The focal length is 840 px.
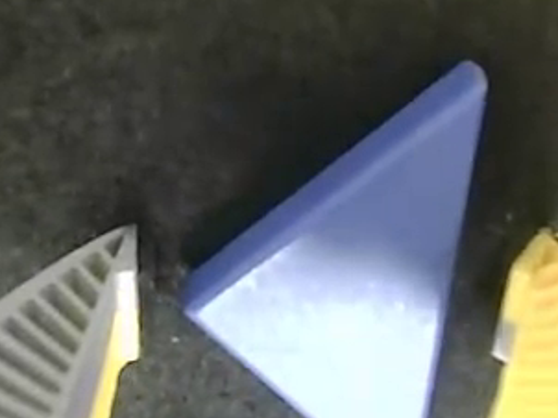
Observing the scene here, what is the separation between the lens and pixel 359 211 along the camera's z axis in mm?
107

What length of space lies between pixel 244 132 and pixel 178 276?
24 millimetres

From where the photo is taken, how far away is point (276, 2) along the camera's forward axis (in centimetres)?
9.6

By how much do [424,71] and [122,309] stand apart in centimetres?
4.8

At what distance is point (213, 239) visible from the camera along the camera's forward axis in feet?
0.369

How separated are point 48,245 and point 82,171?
0.013 m

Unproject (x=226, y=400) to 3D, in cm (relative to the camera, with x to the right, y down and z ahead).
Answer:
(-0.8, 2.8, 12.6)

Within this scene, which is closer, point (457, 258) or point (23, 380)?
point (23, 380)

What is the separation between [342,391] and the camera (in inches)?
4.77

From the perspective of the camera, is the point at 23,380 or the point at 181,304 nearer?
the point at 23,380

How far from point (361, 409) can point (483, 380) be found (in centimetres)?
1.8

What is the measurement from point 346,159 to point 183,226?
23 mm

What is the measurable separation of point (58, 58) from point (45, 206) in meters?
0.021

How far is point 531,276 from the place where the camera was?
112mm

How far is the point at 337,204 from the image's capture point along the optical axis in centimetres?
10.7

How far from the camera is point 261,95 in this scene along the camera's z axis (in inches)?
4.02

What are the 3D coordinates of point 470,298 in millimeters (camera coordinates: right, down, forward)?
(25, 12, 119)

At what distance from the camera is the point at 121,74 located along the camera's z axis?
3.92 inches

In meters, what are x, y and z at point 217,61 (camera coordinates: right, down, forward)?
(-0.007, -0.018, 0.099)

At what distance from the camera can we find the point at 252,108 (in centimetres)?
10.3
